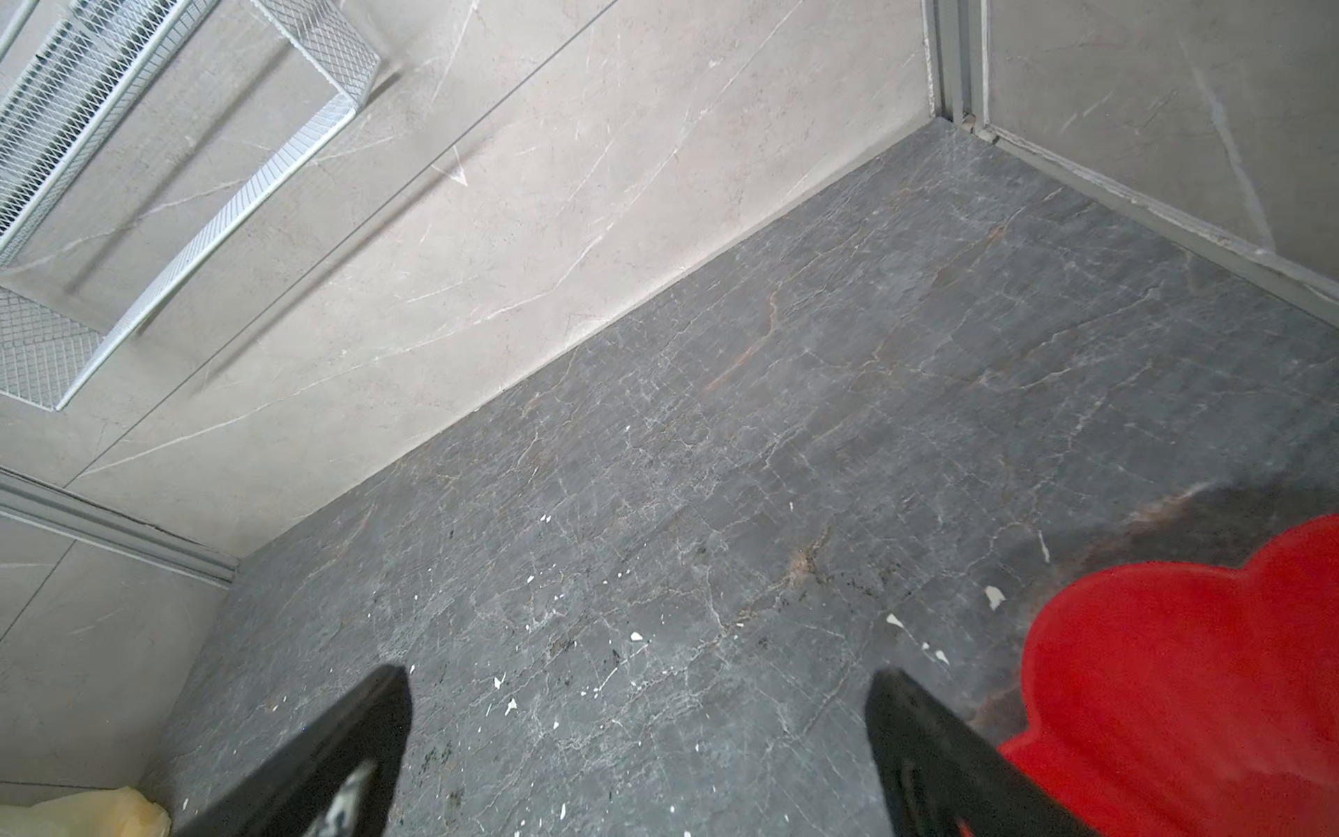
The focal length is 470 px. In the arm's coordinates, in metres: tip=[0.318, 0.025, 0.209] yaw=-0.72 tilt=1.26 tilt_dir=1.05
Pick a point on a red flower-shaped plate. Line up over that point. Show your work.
Red flower-shaped plate: at (1178, 660)
Spot straight below the gripper: (847, 791)
Gap right in the picture ≈ 0.131 m
Gap up in the picture ≈ 0.025 m
Picture right, in the arm's axes = (cos(yaw), sin(yaw)) = (cos(-0.72), sin(-0.72)) = (0.752, -0.659)
Picture up, in the arm's axes = (-sin(yaw), cos(yaw)) = (0.659, 0.752)
Move = gap right × picture right + gap up × picture up = 0.131 × (0.752, -0.659) + 0.025 × (0.659, 0.752) = (0.115, -0.068) m
New position = tip + move = (0.318, 0.025) + (0.115, -0.068) = (0.433, -0.043) m
Length of the move = √(0.115² + (-0.068)²) = 0.134 m
Lined up before the move (within 0.02 m)? 0.134 ≥ 0.02, so no
